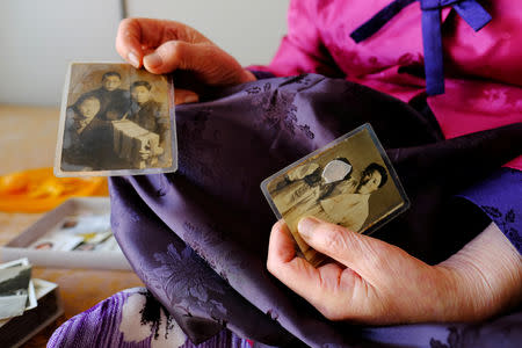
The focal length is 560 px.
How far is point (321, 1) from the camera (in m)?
0.546
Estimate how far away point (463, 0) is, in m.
0.424
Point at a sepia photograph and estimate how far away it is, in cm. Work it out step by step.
Pixel: (338, 188)
Edges: (270, 205), (394, 172)
Span in pixels = √((394 − 270)² + (205 − 172)²) = 128 px
Real span ≈ 8.7 cm
Distance from the camera = focal length × real span / span in pixels = 560 × 8.7 / 128 = 38.1 cm
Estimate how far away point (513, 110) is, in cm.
43.3
